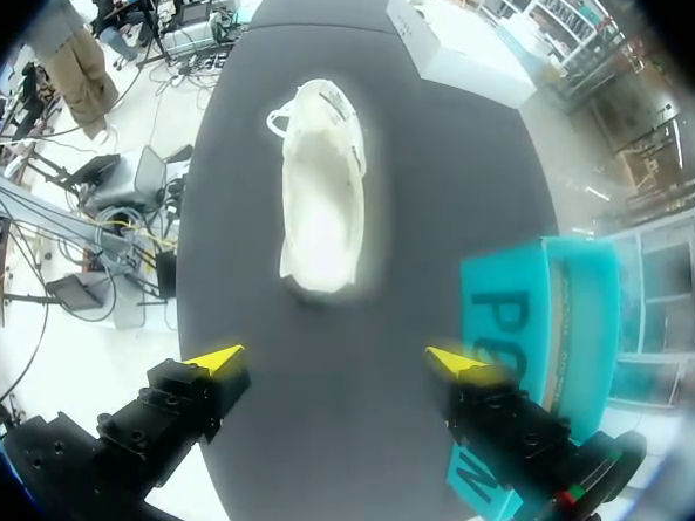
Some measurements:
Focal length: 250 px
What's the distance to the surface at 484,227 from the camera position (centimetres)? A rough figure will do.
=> ~35 cm
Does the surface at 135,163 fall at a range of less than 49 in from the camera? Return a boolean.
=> true
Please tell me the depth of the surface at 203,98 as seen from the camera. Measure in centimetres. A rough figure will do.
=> ~110 cm
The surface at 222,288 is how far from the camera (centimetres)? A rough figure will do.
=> ~28 cm
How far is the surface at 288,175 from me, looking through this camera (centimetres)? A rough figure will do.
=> ~21 cm
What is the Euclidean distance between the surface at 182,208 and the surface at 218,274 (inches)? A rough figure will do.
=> ~4 in
